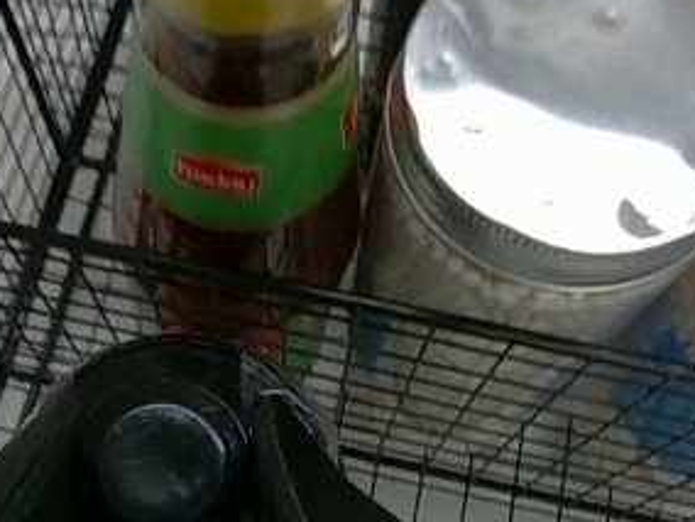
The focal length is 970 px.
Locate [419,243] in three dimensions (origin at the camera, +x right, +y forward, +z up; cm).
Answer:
(1.1, 16.2, 0.3)

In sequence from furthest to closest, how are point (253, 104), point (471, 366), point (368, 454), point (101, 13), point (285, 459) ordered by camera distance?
1. point (101, 13)
2. point (368, 454)
3. point (471, 366)
4. point (253, 104)
5. point (285, 459)

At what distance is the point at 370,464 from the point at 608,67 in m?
0.18

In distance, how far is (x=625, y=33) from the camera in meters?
0.15

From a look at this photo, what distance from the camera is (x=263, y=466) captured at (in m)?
0.11

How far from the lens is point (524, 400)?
20.7 centimetres

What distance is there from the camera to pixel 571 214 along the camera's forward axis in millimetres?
145

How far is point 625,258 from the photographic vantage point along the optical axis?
14.6cm

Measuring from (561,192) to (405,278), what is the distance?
0.04 metres

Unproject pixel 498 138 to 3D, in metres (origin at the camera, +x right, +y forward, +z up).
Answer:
(0.022, 0.148, 0.018)

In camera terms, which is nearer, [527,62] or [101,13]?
[527,62]

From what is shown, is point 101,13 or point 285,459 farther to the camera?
point 101,13

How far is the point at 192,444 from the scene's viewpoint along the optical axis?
0.415ft

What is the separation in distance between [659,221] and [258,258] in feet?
0.21

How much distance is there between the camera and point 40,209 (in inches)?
13.24

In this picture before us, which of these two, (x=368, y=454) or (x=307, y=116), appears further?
(x=368, y=454)

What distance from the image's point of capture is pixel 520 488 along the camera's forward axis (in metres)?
0.30

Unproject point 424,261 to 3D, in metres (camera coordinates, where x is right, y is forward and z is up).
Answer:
(0.012, 0.165, 0.000)

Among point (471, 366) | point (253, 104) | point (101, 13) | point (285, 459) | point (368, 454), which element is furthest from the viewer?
point (101, 13)

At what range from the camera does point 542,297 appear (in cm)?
15.7

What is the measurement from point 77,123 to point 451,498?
0.608 feet

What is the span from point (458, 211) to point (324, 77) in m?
0.03

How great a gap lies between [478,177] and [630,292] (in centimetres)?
3.2
